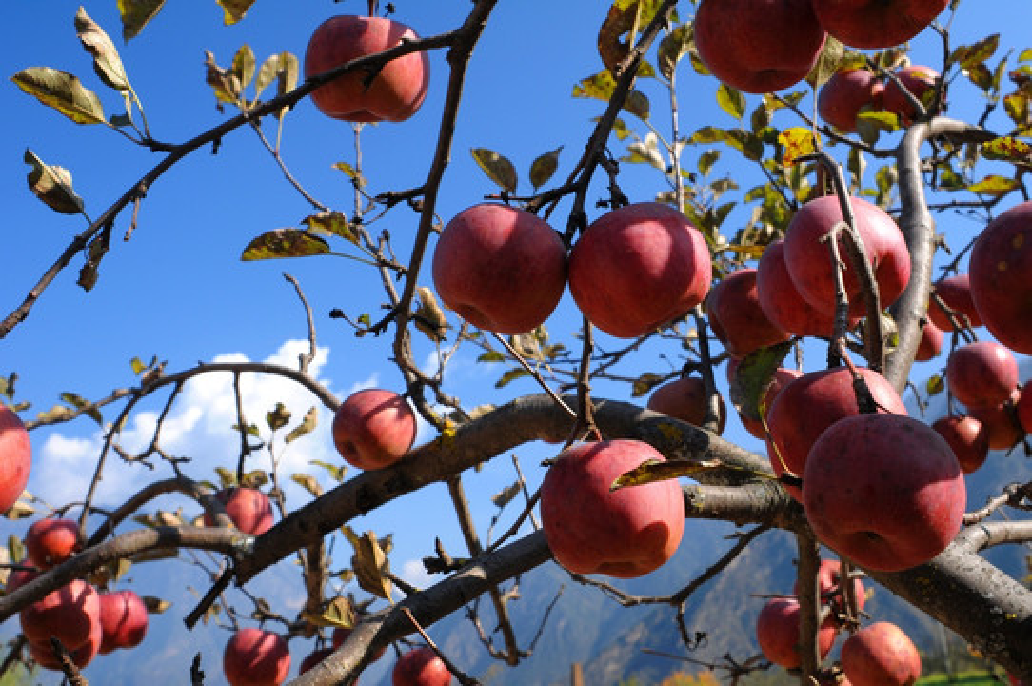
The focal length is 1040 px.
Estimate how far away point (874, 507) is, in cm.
50.0
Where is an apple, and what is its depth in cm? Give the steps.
Position in the image: (884, 490)
Edge pixels: (810, 450), (956, 532)
Span in the image = sqrt((956 - 810)^2 + (532 - 450)^2) = 167 px
True span: about 8.1 cm
Distance = focal length * true span / span in the image = 1040 * 8.1 / 167 = 50.4 cm
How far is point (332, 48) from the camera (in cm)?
79.7
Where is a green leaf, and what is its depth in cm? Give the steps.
Position in the image: (61, 94)
Edge pixels: (19, 71), (105, 119)
Span in the image = sqrt((105 - 19)^2 + (119 - 71)^2) = 98 px
True span: about 6.3 cm
Distance = focal length * true span / span in the image = 1040 * 6.3 / 98 = 66.9 cm
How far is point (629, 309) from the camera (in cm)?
60.7
